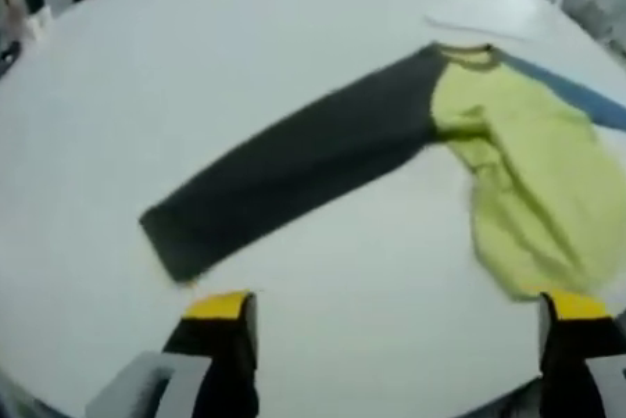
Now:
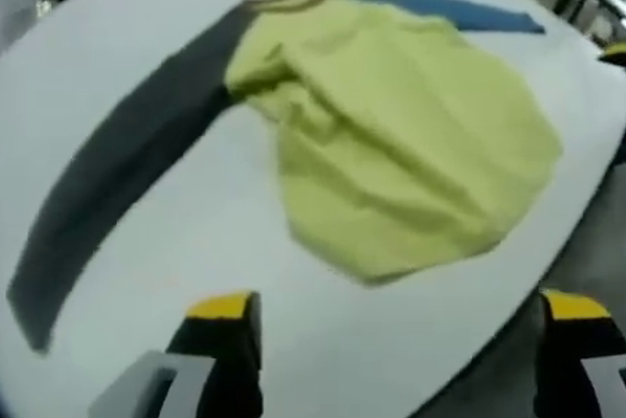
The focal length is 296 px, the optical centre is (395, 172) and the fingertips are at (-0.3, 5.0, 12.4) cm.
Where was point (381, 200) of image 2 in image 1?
[533, 247]
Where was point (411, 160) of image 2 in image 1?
[555, 226]
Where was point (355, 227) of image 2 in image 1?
[516, 260]
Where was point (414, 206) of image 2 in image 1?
[551, 257]
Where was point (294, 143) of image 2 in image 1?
[487, 192]
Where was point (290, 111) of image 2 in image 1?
[489, 168]
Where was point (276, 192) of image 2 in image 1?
[467, 222]
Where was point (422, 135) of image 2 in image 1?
[562, 210]
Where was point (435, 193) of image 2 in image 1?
[562, 252]
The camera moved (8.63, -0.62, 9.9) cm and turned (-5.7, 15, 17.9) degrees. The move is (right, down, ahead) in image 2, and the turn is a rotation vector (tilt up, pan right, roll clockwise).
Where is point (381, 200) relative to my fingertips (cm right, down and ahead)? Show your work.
Match in image 1: (533, 247)
Lens distortion: too large to triangulate
Depth by eye ≈ 19.9 cm
Right of the camera = (x − centre x) × depth ÷ focal length = (381 − 395) × 19.9 ÷ 296 = -0.9 cm
Down from the camera = (y − centre y) × depth ÷ focal length = (200 − 172) × 19.9 ÷ 296 = 1.9 cm
Offset = (right, down, depth) − fingertips = (-0.9, 1.9, 19.9) − (-0.3, 5.0, 12.4) = (-0.6, -3.1, 7.5) cm
Would closing now pinch that exact spot? no
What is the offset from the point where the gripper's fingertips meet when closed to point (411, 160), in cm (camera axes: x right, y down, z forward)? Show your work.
Match in image 1: (555, 226)
Lens distortion: too large to triangulate
Depth by eye ≈ 22.2 cm
Right of the camera = (x − centre x) × depth ÷ focal length = (411 − 395) × 22.2 ÷ 296 = 1.2 cm
Down from the camera = (y − centre y) × depth ÷ focal length = (160 − 172) × 22.2 ÷ 296 = -0.9 cm
Offset = (right, down, depth) − fingertips = (1.2, -0.9, 22.2) − (-0.3, 5.0, 12.4) = (1.5, -5.9, 9.8) cm
Would closing now pinch that exact spot? no
